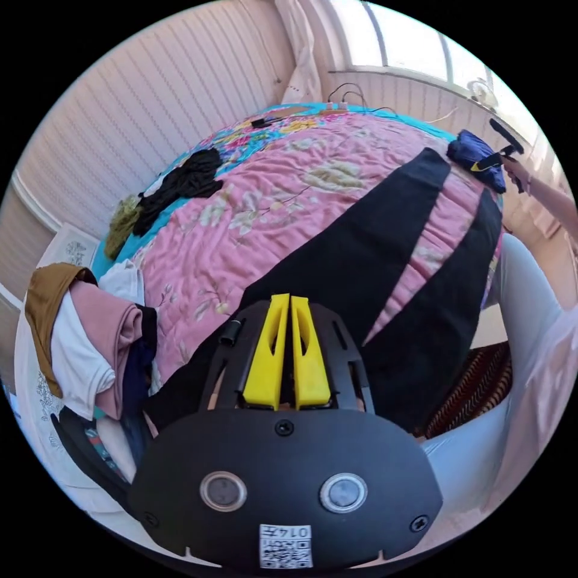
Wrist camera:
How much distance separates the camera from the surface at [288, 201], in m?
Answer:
approximately 0.436 m
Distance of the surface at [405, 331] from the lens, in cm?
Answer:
approximately 24.4 cm
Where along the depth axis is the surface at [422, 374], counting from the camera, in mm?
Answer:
approximately 211 mm
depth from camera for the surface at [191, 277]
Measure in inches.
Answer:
approximately 15.9 in
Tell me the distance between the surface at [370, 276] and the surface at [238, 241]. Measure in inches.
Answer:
approximately 12.7 in
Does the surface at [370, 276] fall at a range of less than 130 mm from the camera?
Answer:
no
